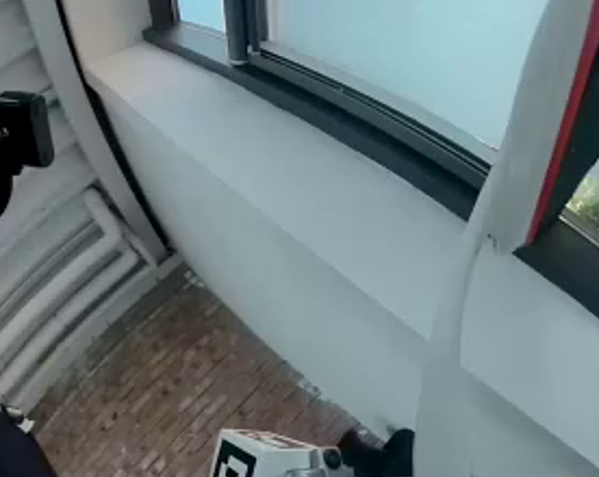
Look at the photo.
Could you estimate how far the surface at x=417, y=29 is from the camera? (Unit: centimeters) 57.0cm
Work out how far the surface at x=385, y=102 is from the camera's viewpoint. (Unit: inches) 26.3in
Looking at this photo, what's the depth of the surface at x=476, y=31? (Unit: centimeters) 47.4cm
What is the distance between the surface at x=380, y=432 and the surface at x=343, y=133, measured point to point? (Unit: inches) 44.0in
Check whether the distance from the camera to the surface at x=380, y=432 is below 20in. no
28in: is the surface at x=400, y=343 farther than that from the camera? no
